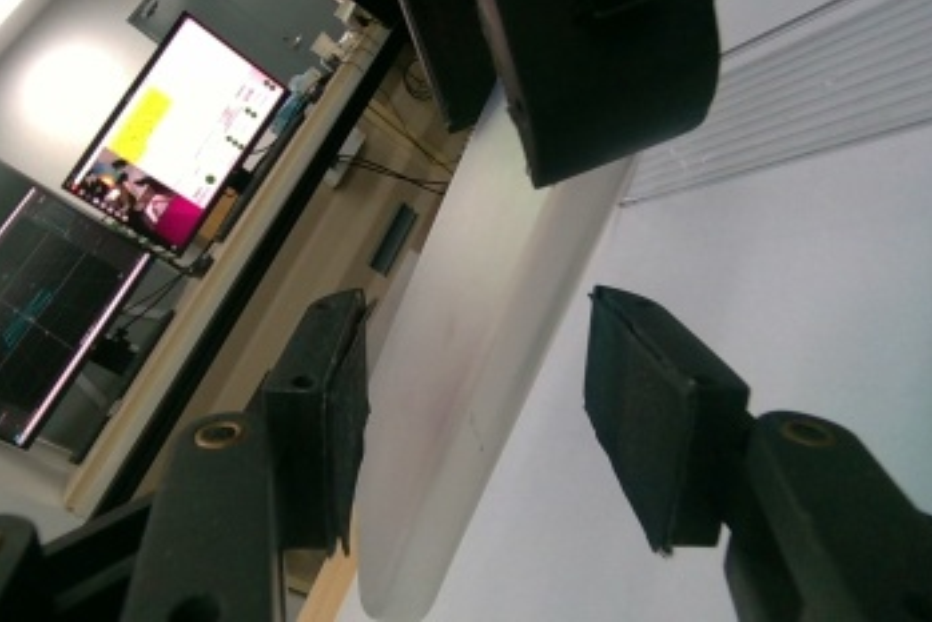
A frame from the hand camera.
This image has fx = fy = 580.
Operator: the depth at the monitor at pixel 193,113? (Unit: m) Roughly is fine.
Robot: 1.7 meters
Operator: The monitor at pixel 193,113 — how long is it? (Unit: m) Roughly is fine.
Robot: 0.6 meters
